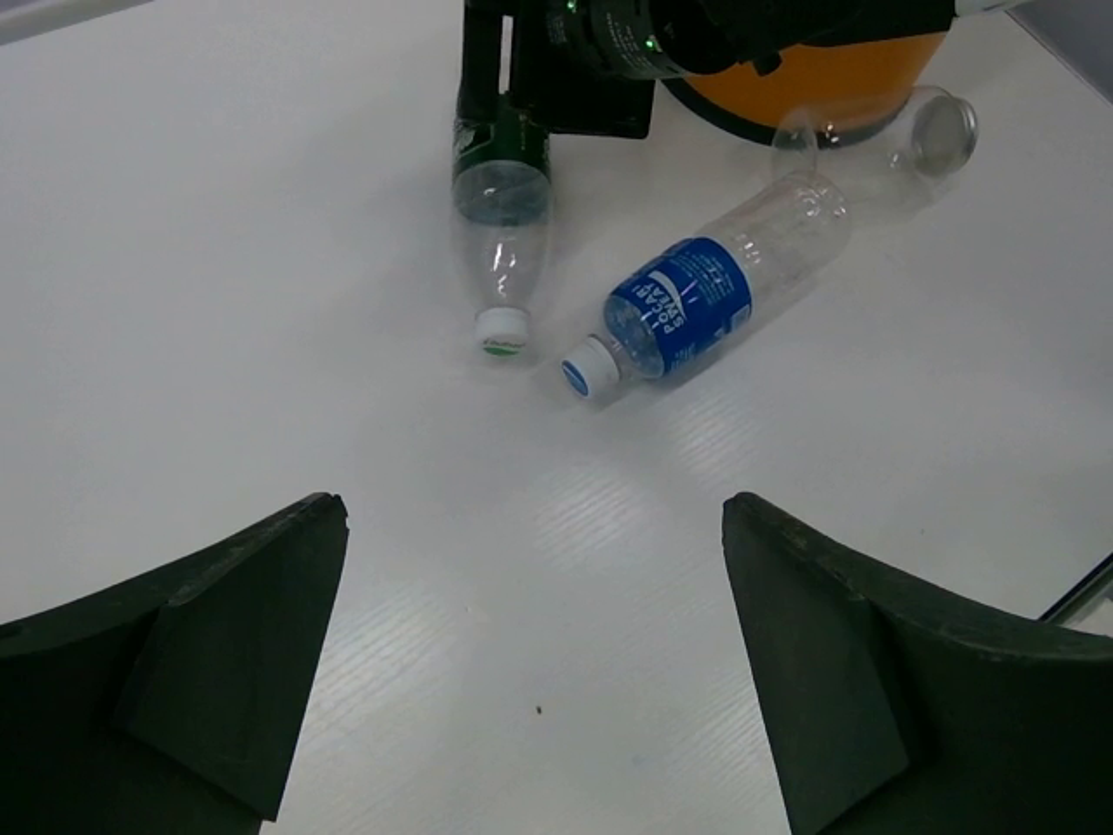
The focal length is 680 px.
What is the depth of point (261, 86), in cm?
48.2
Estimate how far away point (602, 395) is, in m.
0.42
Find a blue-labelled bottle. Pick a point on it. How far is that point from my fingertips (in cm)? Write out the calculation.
Where the fingertips would meet: at (534, 501), depth ≈ 14.9 cm
Blue-labelled bottle: at (708, 286), depth ≈ 38.6 cm
Forward = object depth − fingertip depth = 38.6 − 14.9 = 23.7 cm
Right of the fingertips ≈ 9.0 cm
Down from the fingertips ≈ -9.6 cm
Straight-line distance = √(forward² + right² + down²) = √(23.7² + 9.0² + (-9.6)²) = 27.1 cm
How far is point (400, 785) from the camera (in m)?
0.33
